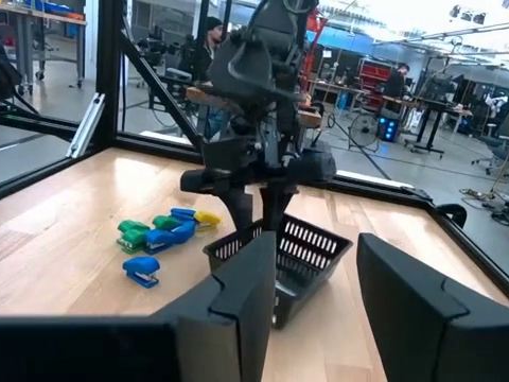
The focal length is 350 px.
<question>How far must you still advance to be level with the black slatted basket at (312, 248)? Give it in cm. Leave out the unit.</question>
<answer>29.7</answer>
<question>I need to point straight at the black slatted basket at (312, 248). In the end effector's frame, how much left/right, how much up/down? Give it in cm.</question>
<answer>2.0 to the right; 17.3 down</answer>
